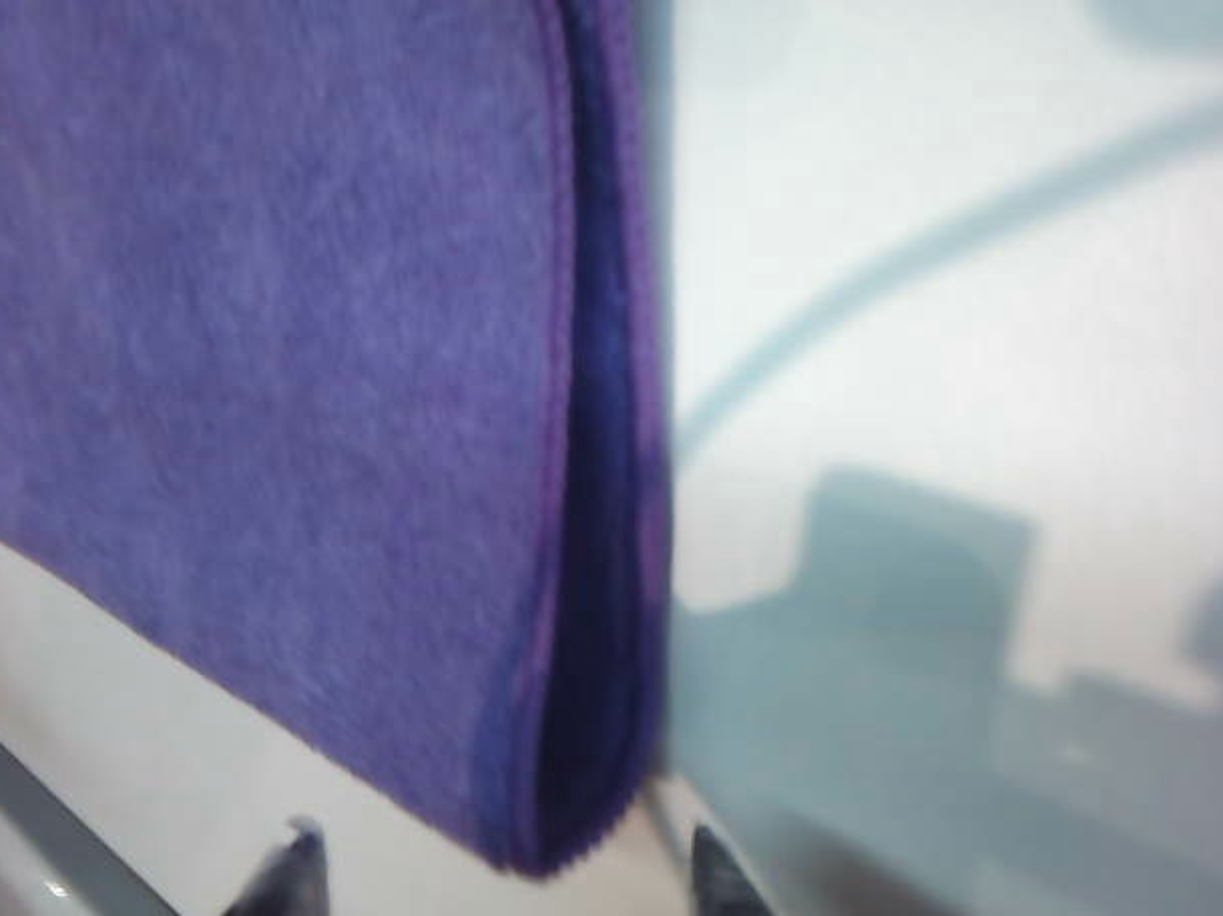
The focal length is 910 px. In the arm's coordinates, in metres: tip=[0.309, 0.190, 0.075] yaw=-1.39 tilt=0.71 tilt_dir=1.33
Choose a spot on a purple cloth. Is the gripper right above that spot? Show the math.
Purple cloth: pixel (302, 352)
Going straight down, the gripper lands at: (724, 685)
Gap right in the picture ≈ -0.074 m
Gap up in the picture ≈ 0.040 m
Picture right, in the arm's axes = (cos(yaw), sin(yaw)) = (cos(-1.39), sin(-1.39)) = (0.180, -0.984)
Picture up, in the arm's axes = (-sin(yaw), cos(yaw)) = (0.984, 0.180)
Move = gap right × picture right + gap up × picture up = -0.074 × (0.180, -0.984) + 0.040 × (0.984, 0.180) = (0.026, 0.080) m
New position = tip + move = (0.309, 0.190) + (0.026, 0.080) = (0.335, 0.270) m
Distance to move = √(0.026² + 0.080²) = 0.084 m
Lined up (within 0.02 m)? 0.084 ≥ 0.02, so no
